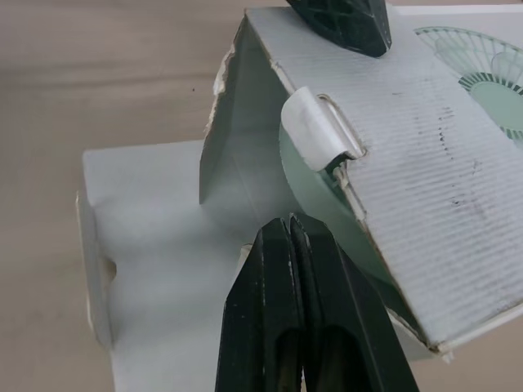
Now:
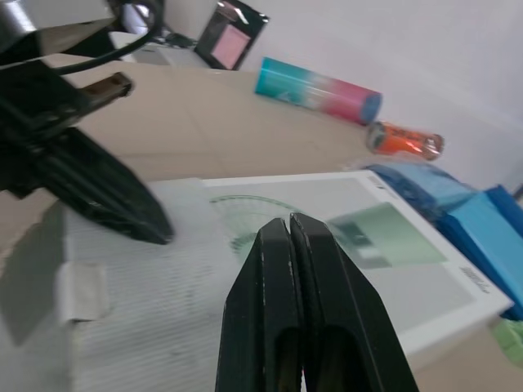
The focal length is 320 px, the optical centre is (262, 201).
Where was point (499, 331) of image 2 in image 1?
out of view
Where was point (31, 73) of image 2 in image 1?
moved
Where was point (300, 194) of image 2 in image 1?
[502, 29]
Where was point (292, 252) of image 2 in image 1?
on the gripper
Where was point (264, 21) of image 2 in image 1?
out of view
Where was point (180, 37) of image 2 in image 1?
out of view
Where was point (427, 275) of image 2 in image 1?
out of view
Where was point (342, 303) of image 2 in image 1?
on the gripper
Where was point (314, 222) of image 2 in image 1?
on the gripper
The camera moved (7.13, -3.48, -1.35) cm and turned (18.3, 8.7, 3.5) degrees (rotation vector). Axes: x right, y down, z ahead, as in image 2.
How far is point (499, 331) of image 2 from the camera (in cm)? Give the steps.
Same point in image 1: out of view, so can't triangulate
Depth by eye ≈ 28.2 cm
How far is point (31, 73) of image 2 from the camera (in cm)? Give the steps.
Same point in image 1: it moved, so can't triangulate
Depth by eye ≈ 12.5 cm
